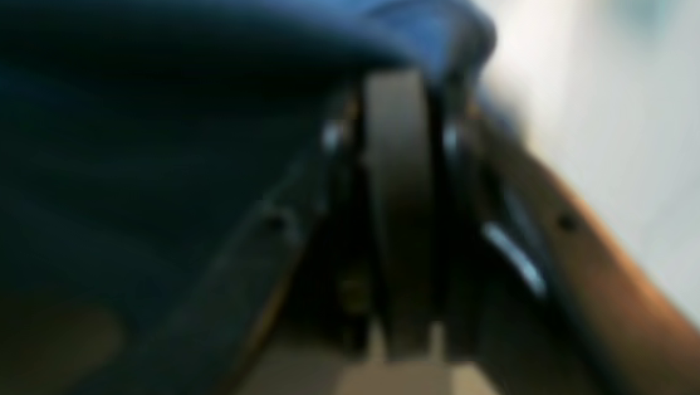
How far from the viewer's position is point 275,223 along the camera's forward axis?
0.088 meters

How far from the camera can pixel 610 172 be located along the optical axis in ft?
1.355

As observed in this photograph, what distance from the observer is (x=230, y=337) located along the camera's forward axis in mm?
69

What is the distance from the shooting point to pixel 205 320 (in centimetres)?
7.2

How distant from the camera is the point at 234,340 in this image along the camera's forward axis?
68 mm

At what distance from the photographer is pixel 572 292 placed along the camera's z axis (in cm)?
6.8

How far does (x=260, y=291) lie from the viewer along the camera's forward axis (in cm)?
7.5

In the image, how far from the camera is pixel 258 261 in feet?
0.264
